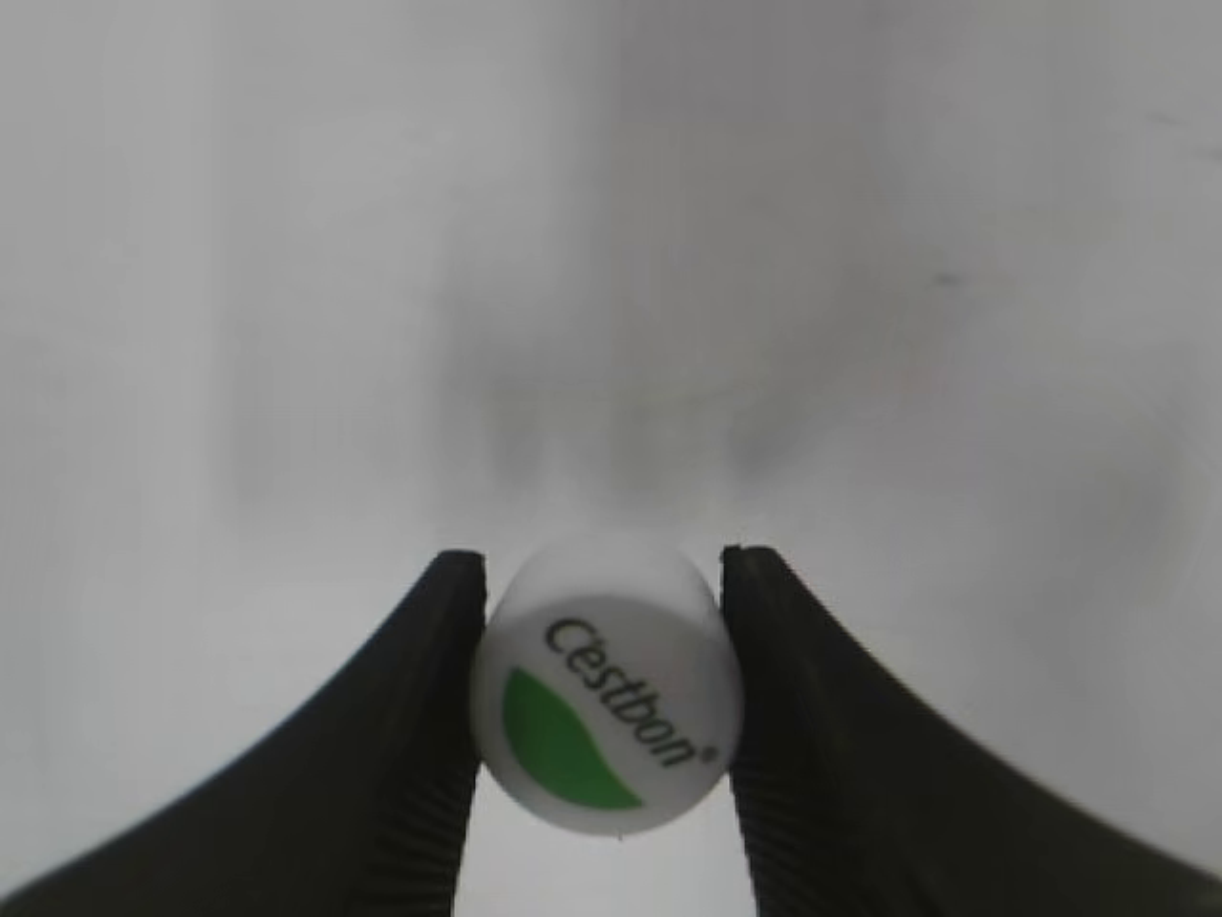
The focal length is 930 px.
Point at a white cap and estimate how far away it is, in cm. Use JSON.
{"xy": [604, 679], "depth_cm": 9.5}
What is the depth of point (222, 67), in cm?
11.6
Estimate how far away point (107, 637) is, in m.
0.133
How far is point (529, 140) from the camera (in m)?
0.116
